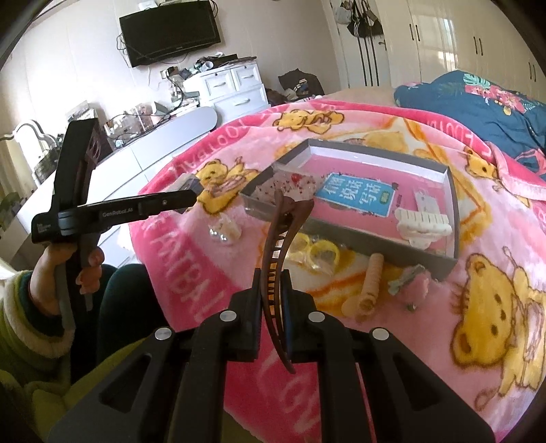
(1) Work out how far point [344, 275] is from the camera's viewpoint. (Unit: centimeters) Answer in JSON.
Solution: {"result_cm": 21.7}
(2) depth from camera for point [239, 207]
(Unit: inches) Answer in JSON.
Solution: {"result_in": 14.0}
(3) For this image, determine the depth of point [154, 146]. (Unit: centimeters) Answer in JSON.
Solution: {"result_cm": 102.7}
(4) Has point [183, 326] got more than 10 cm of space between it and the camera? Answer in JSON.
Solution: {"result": true}
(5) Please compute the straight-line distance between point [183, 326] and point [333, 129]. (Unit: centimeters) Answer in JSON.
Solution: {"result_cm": 58.9}
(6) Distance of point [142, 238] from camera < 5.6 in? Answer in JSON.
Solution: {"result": false}
